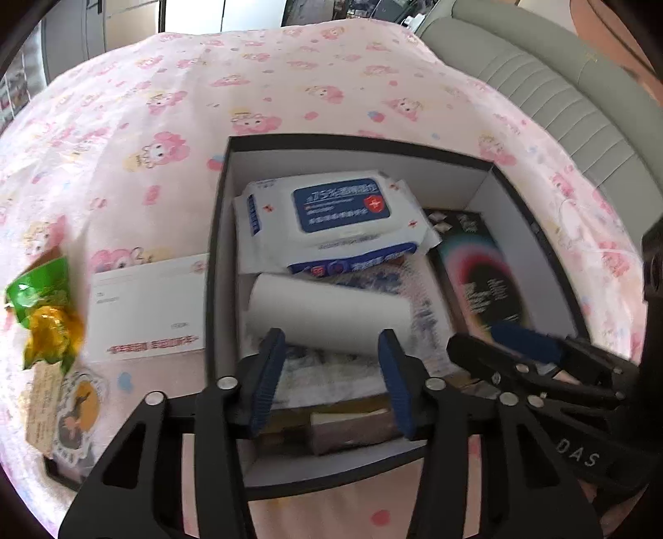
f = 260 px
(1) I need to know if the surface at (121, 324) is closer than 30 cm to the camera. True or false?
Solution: true
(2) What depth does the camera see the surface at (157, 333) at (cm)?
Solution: 16.6
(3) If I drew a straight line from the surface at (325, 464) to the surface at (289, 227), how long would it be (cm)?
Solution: 16.0
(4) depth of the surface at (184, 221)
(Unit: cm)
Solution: 22.6
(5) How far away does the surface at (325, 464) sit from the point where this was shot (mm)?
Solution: 101
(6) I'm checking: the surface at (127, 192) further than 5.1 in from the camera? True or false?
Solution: true
